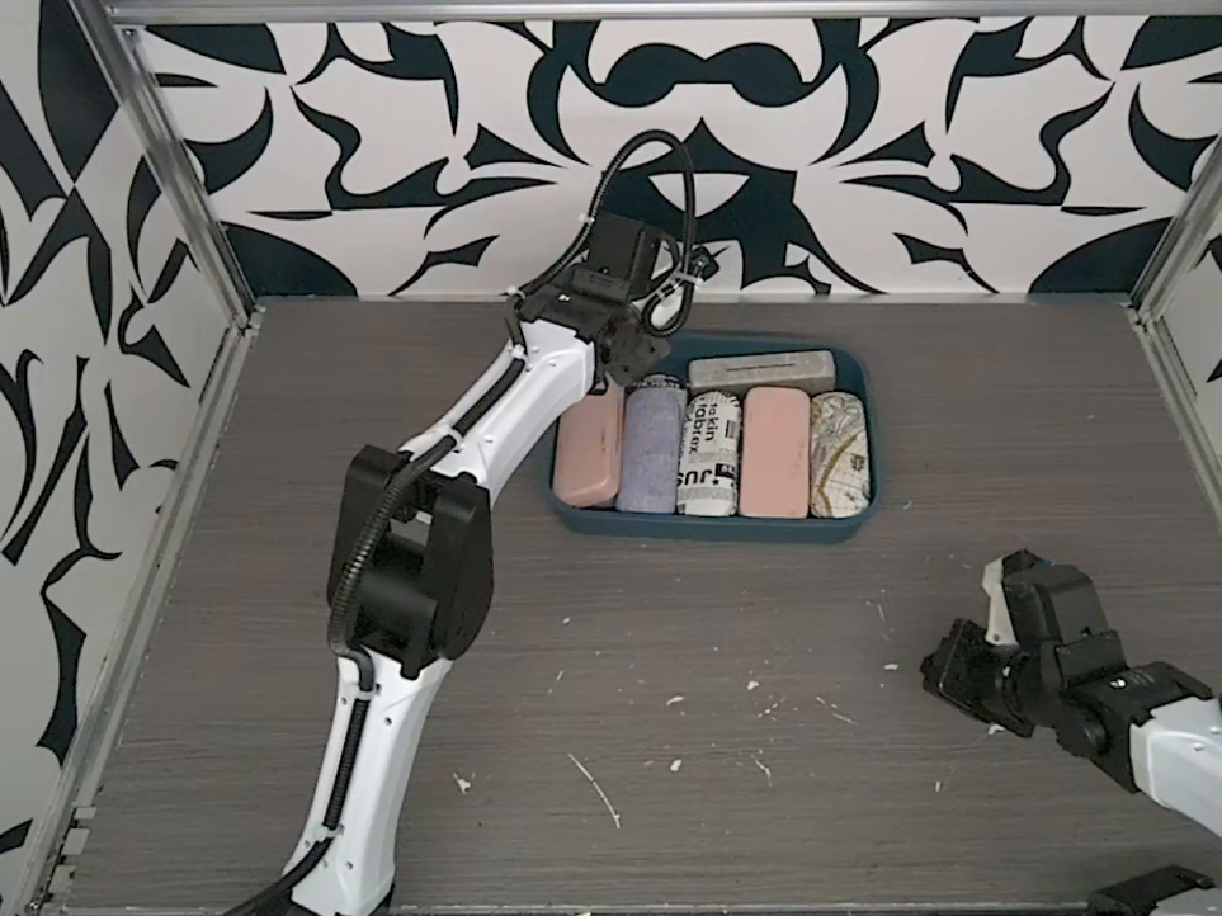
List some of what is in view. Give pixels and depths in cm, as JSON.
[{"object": "text print glasses case", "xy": [707, 468], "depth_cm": 98.8}, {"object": "grey felt flat glasses case", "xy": [815, 368], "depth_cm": 105.2}, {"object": "map print glasses case", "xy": [840, 466], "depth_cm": 99.0}]
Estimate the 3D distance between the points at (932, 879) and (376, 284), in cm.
93.4
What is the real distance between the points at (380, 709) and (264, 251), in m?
0.774
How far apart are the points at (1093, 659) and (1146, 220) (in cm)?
71.5
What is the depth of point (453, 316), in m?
1.230
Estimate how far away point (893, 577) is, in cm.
99.5
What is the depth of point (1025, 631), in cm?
72.1
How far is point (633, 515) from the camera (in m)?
0.967
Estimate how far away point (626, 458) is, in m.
1.001
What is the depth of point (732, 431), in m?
1.012
